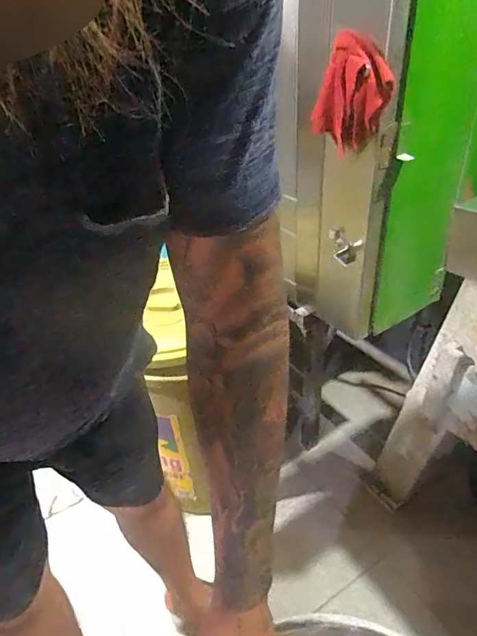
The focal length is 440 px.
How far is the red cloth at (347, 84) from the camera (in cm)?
72.0
